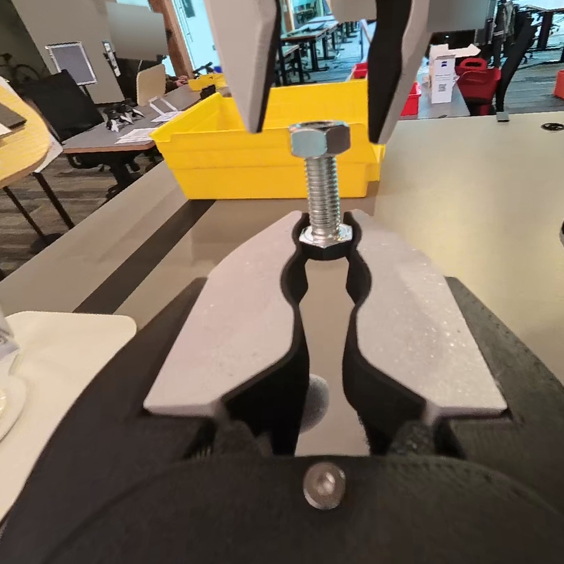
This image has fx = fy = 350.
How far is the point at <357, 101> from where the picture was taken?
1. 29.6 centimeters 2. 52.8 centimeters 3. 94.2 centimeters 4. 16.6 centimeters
2
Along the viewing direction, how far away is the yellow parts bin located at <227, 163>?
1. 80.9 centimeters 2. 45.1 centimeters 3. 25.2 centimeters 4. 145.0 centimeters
2
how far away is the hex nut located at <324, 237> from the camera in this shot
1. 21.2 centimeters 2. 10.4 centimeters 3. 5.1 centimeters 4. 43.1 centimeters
2
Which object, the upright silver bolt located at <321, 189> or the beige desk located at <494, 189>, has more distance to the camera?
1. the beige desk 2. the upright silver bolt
1
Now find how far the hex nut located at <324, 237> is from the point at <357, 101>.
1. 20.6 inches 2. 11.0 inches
1
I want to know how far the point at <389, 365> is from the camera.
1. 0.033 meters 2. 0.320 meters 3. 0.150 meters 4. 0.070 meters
4
